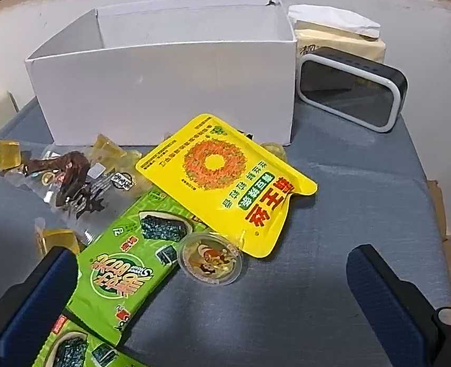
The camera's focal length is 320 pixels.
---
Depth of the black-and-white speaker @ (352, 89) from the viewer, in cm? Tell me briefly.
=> Somewhere near 34.5 cm.
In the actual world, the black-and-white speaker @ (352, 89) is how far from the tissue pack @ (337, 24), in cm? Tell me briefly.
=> I get 10.4 cm.
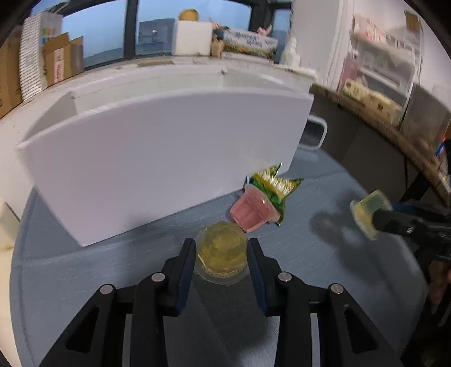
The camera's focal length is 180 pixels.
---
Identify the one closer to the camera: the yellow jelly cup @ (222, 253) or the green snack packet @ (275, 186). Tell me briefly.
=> That would be the yellow jelly cup.
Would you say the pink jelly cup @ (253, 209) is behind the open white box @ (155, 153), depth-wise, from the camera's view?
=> Yes.
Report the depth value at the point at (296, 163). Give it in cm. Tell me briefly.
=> I'd say 28.1 cm.
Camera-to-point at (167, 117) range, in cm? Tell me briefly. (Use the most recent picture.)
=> It's 10.7 cm away.
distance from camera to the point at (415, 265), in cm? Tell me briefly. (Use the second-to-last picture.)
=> Close to 23.1 cm.
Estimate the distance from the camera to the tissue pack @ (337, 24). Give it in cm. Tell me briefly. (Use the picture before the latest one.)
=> About 37.2 cm from the camera.
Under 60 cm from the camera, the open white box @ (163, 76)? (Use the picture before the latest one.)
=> Yes.
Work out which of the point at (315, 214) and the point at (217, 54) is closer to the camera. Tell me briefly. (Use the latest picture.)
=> The point at (315, 214).
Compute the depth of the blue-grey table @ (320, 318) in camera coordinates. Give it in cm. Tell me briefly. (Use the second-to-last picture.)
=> It's 20.9 cm away.
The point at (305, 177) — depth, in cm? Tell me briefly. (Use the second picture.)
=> The point at (305, 177) sits about 25.7 cm away.
